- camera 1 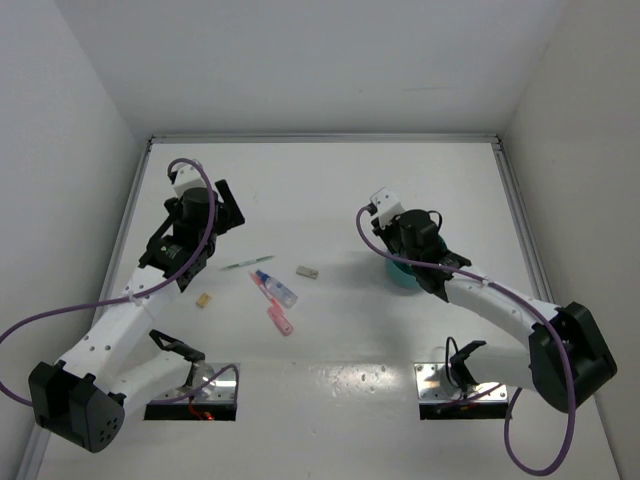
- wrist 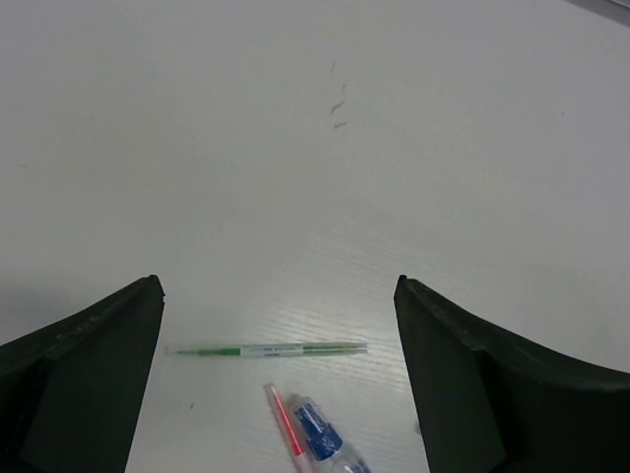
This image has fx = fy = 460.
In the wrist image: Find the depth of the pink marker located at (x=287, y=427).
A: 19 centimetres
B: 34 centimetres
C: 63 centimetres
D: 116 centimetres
B
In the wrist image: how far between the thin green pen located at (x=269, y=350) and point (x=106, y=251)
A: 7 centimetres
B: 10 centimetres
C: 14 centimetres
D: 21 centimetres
C
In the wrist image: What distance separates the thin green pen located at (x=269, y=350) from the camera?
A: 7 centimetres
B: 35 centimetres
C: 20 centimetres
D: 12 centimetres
B
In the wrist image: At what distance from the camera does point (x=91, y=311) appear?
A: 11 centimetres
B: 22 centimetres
A
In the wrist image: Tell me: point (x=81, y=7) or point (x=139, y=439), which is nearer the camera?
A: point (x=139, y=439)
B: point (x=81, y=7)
A
